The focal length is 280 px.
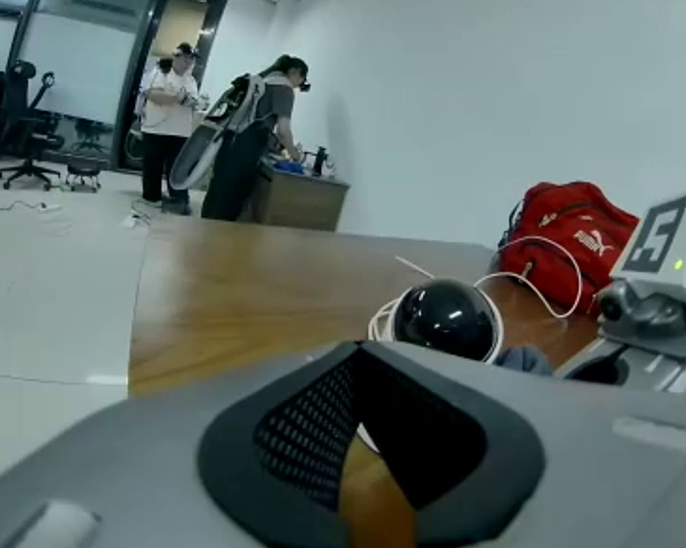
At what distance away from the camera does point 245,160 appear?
1479 millimetres

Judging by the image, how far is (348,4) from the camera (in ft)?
5.33

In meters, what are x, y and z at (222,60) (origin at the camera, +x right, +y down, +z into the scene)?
(-1.566, -2.613, 2.765)

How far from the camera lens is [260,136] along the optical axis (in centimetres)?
144.7

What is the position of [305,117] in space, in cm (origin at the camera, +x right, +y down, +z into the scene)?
(-32.7, -131.1, 213.2)

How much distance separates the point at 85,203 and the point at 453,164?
2757mm

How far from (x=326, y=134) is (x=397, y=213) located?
3.138 ft

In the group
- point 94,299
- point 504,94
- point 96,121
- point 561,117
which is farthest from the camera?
point 96,121

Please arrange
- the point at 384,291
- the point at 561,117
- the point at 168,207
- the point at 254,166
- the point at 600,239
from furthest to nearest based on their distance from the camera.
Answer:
the point at 168,207 → the point at 254,166 → the point at 561,117 → the point at 600,239 → the point at 384,291

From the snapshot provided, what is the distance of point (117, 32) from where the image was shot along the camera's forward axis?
2.11 meters

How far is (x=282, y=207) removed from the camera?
4.850 ft

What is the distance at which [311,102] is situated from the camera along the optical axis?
2055 mm

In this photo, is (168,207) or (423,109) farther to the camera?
(168,207)

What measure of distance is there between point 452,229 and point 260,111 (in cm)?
120.7

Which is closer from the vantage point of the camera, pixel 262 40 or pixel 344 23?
pixel 344 23

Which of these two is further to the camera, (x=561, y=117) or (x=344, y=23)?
(x=344, y=23)

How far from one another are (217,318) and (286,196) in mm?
1297

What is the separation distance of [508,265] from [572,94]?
0.67m

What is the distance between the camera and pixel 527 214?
657 millimetres

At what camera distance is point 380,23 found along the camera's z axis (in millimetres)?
1359

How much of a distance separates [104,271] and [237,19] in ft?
11.15

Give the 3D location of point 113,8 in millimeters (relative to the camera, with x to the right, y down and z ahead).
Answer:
(-2887, -3022, 1909)

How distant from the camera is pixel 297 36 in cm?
233.7
